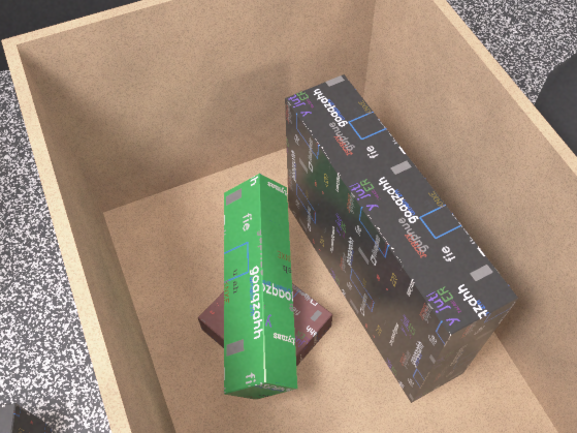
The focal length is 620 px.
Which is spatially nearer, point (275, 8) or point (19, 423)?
point (19, 423)

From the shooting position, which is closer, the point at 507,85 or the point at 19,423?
the point at 507,85

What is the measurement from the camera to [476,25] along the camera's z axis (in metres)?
0.750

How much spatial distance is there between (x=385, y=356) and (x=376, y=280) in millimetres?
93

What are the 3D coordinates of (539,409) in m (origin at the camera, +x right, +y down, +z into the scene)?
(0.207, 0.160, 0.508)

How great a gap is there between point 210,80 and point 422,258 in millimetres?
245

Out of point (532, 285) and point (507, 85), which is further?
point (532, 285)

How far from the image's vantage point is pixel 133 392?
0.352m

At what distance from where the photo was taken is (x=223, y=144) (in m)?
0.606

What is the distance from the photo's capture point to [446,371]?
0.475m

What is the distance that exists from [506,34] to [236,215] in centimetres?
42.7

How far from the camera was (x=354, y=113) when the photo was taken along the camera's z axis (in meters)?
0.471

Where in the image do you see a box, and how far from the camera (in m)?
(389, 240), 0.413 m

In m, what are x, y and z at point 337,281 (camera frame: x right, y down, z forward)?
(0.044, 0.059, 0.565)

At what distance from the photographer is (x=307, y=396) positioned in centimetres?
51.7

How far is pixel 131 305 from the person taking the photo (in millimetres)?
541

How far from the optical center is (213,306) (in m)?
0.529

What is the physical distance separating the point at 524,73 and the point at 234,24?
37.9cm
